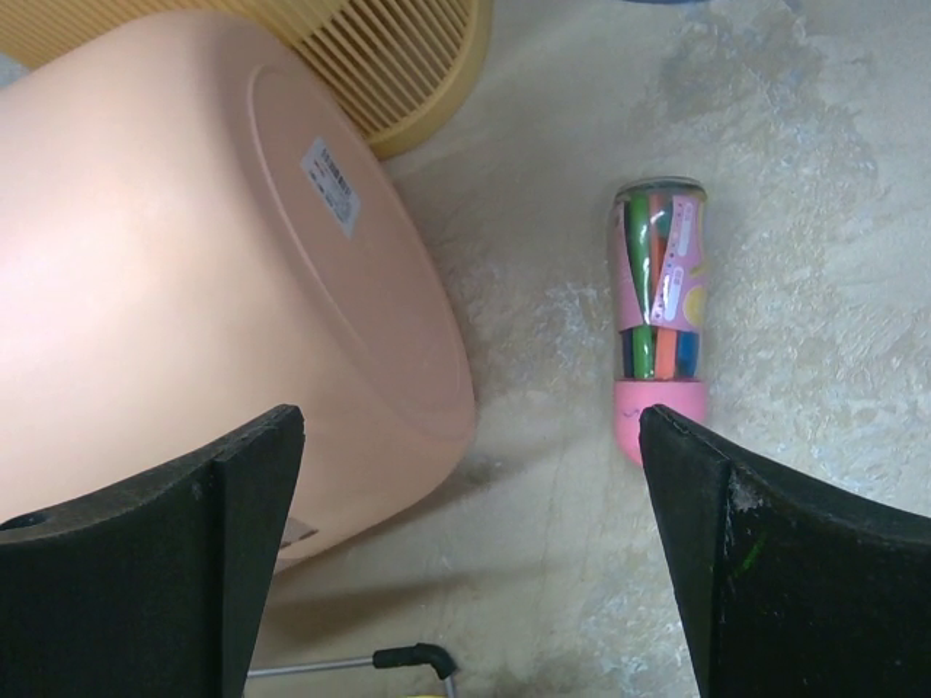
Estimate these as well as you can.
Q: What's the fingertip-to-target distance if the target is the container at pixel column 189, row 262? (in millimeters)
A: 89 mm
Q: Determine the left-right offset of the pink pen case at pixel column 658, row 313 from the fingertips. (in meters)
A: right: 0.085 m
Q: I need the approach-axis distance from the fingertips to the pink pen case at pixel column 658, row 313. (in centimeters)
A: 9.7 cm
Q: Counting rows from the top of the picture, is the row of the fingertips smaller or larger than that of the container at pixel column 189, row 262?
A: larger
